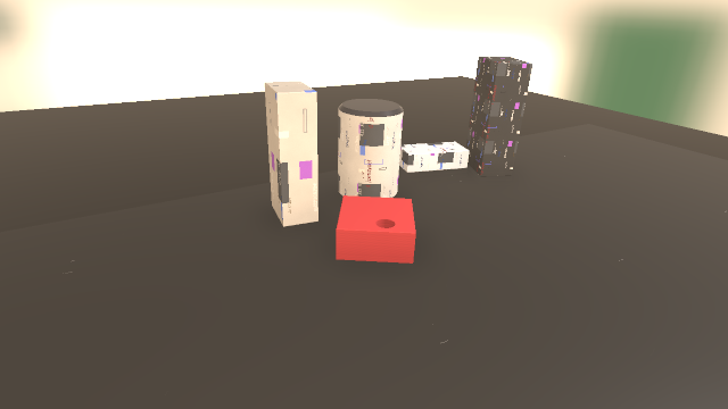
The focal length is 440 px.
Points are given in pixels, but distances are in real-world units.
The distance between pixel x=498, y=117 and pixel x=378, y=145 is 19.3 cm.
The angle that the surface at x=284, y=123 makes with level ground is 89 deg.
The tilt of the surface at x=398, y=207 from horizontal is 0 deg.
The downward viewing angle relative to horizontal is 25 deg.
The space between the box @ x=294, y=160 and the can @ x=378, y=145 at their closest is 4.4 cm.
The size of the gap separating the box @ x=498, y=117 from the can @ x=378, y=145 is 13.4 cm.
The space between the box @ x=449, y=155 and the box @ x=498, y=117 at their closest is 0.7 cm.
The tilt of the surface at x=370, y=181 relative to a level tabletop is 90 deg.
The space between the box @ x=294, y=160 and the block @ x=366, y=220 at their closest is 2.6 cm.
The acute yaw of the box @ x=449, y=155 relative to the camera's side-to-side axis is 17 deg.
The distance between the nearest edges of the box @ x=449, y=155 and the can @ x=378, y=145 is 5.5 cm.
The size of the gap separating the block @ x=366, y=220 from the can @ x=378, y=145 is 4.6 cm.
